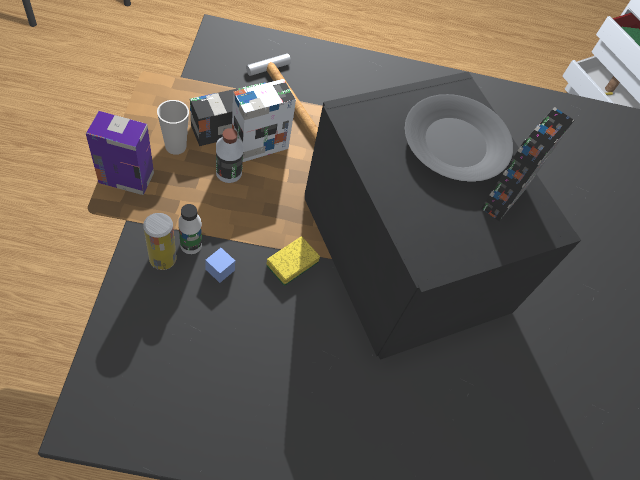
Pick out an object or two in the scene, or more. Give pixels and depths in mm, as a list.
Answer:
- block (220, 265): 1261 mm

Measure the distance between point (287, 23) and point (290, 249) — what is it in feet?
5.638

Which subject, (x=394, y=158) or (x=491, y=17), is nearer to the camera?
(x=394, y=158)

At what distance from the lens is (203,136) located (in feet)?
4.686

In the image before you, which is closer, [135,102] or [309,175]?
[309,175]

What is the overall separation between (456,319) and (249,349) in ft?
1.294

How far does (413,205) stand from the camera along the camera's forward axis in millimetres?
1082

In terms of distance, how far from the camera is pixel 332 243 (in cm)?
132.1

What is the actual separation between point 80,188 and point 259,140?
1.043 meters

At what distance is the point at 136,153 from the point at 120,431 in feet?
1.686

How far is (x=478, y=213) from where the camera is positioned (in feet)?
3.583

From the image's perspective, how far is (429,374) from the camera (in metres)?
1.249

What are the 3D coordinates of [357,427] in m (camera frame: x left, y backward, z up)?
(-0.068, -1.177, -0.341)

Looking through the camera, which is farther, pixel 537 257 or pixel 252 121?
pixel 252 121

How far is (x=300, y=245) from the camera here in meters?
1.325

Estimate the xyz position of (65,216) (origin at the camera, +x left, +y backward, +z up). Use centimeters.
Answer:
(83.9, -213.2, 7.7)

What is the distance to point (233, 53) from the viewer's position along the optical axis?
1.616 metres

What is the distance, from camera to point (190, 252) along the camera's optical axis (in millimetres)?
1305
